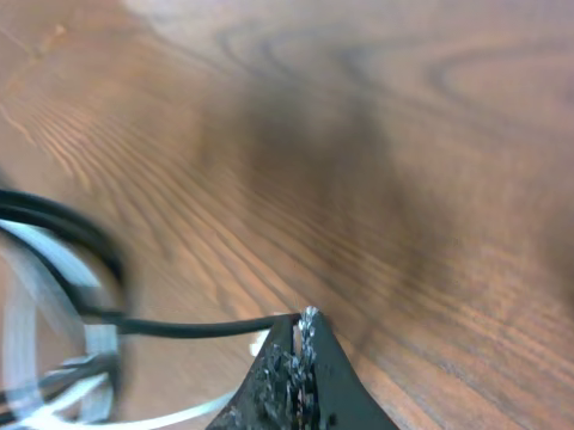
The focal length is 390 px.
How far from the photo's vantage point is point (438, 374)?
0.681 feet

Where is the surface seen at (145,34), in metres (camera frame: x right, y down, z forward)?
(-0.218, -0.279, 0.593)

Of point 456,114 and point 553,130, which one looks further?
point 456,114

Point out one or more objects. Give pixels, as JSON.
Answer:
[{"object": "white strand", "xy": [169, 419]}, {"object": "black cable", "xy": [185, 330]}]

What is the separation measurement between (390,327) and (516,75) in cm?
19.7

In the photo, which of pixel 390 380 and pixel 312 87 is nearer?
pixel 390 380

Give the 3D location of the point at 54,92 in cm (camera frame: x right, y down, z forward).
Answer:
(-39.0, -20.6, 64.8)

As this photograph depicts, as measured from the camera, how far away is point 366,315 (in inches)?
9.43

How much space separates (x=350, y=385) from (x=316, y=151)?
10.56 inches

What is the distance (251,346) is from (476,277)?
5.91 inches

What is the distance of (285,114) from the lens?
36.1 cm

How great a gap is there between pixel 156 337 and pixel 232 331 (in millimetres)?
73

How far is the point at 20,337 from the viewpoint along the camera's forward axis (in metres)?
0.386

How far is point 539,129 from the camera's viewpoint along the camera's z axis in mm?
244

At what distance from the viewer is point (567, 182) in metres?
0.222

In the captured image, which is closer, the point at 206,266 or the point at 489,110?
the point at 489,110

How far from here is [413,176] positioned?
10.62 inches

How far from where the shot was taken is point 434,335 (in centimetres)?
21.7
